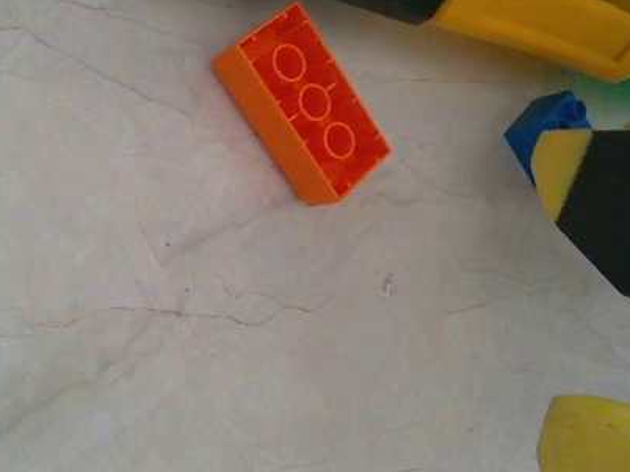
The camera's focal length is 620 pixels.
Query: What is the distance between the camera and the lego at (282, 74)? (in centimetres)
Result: 20.6
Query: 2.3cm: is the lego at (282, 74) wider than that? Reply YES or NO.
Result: YES
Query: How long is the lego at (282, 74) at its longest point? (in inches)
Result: 2.5
